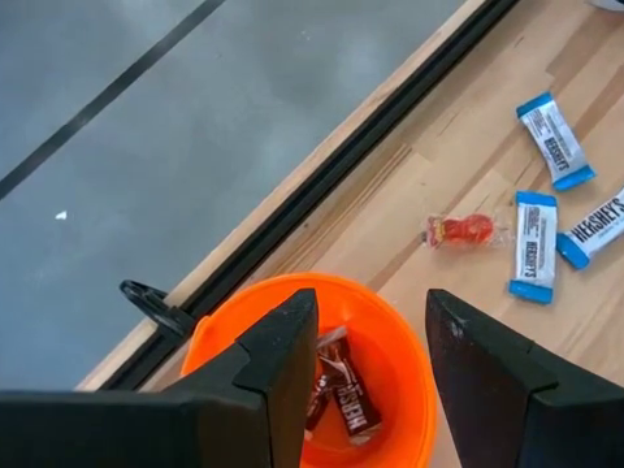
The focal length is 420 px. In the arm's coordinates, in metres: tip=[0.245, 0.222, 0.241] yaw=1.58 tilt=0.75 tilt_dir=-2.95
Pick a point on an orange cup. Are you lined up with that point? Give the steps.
Orange cup: pixel (385, 346)
Spot straight below the gripper: (399, 364)
Error right in the picture ≈ -0.008 m
Error up in the picture ≈ 0.010 m
Picture right, in the arm's axes = (cos(yaw), sin(yaw)) = (cos(1.58), sin(1.58)) = (-0.009, 1.000)
Picture up, in the arm's axes = (-sin(yaw), cos(yaw)) = (-1.000, -0.009)
Move = error right × picture right + error up × picture up = -0.008 × (-0.009, 1.000) + 0.010 × (-1.000, -0.009) = (-0.010, -0.008) m
Target = tip + move = (0.245, 0.222) + (-0.010, -0.008) = (0.235, 0.214) m
Length of the move = √((-0.010)² + (-0.008)²) = 0.013 m
Lined up (within 0.02 m)? 0.013 < 0.02, so yes
